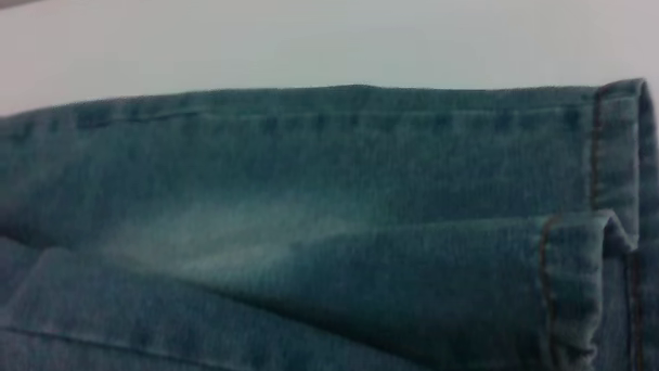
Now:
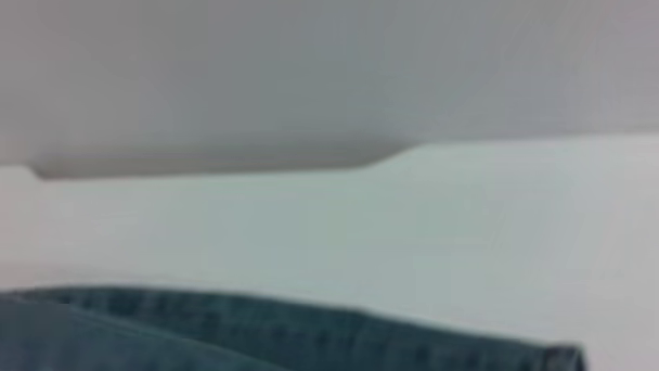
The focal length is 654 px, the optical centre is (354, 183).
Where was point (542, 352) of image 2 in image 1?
[592, 94]
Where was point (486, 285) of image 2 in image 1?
[515, 32]
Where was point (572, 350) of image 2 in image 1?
[633, 87]
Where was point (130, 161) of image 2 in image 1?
out of view
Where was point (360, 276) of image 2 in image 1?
[359, 49]
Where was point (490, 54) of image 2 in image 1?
out of view
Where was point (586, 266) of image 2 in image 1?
out of view
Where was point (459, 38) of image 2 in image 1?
out of view
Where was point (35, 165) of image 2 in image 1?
out of view
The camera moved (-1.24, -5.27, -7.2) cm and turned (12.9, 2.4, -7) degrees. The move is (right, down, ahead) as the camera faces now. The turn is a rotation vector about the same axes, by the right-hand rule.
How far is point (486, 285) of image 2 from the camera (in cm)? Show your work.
In image 1: (515, 32)
Lens distortion: small
Corrected for the turn = (515, 32) rotated by (-12.9, -2.4, 7) degrees = (491, 200)
Parallax in y = 200 - 285 = -85 px
Pixels from centre = 200 - 183 = 17 px
Depth = (focal length * move down - pixels from centre * move ahead) / parallax = (654 * (-5.27) - 17 * (-7.2)) / (-85) = (-3446.58 - (-122.4)) / (-85) = -3324.18 / (-85) = 39.1 cm
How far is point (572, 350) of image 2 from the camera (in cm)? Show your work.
In image 1: (633, 87)
Lens distortion: small
Corrected for the turn = (633, 87) rotated by (-12.9, -2.4, 7) degrees = (601, 267)
Parallax in y = 267 - 350 = -83 px
Pixels from centre = 267 - 183 = 84 px
Depth = (focal length * move down - pixels from centre * move ahead) / parallax = (654 * (-5.27) - 84 * (-7.2)) / (-83) = (-3446.58 - (-604.8)) / (-83) = -2841.78 / (-83) = 34.2 cm
